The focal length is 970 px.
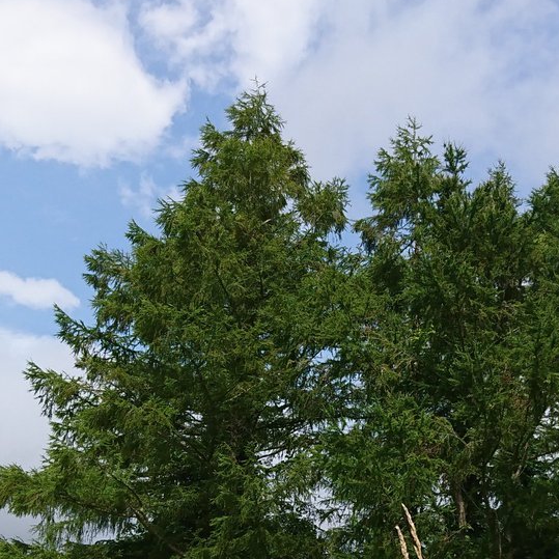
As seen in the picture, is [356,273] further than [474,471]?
Yes

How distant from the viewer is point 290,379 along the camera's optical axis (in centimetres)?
1465

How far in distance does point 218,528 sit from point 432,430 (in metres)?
3.36

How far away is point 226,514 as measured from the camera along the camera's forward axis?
1327cm

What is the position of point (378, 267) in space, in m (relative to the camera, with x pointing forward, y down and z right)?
(16.56, -0.20, 1.69)

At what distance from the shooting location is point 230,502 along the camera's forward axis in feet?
43.6

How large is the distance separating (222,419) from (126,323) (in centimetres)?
318

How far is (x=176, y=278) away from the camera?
1630 cm

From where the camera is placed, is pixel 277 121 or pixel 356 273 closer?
pixel 356 273

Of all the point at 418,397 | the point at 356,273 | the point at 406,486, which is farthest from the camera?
the point at 356,273

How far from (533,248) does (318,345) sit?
3.79 metres

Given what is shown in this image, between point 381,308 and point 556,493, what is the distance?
3.79 meters

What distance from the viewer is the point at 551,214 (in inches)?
699

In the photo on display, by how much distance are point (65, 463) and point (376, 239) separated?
26.5 feet

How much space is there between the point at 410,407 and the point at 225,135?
929 cm

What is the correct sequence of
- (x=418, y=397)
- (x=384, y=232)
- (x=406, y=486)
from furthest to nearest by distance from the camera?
(x=384, y=232) → (x=418, y=397) → (x=406, y=486)

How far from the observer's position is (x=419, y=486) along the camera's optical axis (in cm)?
1162

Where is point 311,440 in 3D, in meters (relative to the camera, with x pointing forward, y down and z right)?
(14.68, 2.46, 0.49)

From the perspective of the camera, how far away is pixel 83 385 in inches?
639

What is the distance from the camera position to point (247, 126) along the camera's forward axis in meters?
20.1

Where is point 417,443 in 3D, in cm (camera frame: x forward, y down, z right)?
(1178, 202, 170)

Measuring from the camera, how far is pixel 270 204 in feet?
61.1
